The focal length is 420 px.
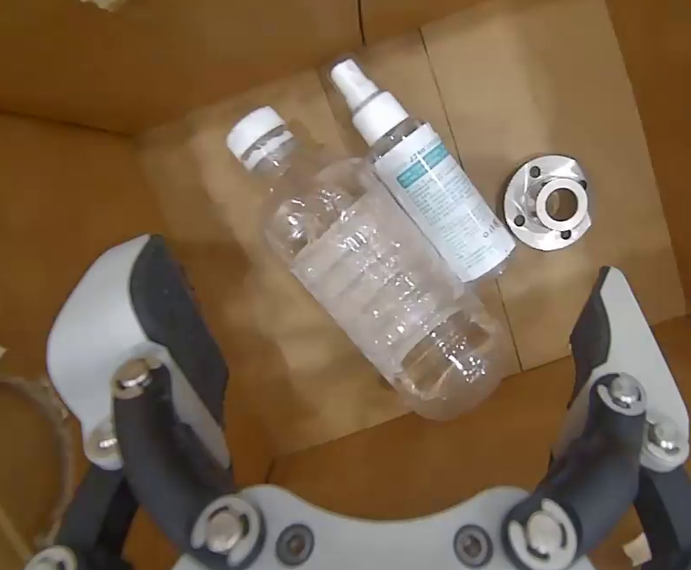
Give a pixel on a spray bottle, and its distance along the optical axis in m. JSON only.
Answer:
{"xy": [429, 195], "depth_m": 0.209}

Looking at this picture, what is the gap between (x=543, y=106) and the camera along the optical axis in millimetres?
229

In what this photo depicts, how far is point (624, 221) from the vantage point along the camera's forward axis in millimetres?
241

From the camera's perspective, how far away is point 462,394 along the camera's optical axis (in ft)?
0.629

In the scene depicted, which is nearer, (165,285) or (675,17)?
(165,285)

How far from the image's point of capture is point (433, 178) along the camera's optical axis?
205mm

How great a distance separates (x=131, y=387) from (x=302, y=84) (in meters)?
0.207

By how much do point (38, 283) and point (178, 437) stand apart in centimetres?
11.7

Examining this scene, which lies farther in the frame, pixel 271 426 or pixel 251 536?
pixel 271 426

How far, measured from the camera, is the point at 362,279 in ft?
0.610

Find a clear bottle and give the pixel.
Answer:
[403, 319]

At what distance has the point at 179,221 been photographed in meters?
0.258

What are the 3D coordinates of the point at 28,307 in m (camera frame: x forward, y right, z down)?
(0.149, -0.108, 0.008)

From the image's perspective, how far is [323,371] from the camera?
0.272 meters

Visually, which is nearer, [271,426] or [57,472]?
[57,472]

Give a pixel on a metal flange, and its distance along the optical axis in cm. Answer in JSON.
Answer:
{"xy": [547, 205], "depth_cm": 23.5}

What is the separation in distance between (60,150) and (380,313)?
0.158 metres

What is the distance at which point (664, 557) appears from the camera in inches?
2.62

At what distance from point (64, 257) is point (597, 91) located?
286 mm

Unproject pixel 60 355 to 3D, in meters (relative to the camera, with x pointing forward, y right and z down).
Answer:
(0.086, -0.055, 0.014)
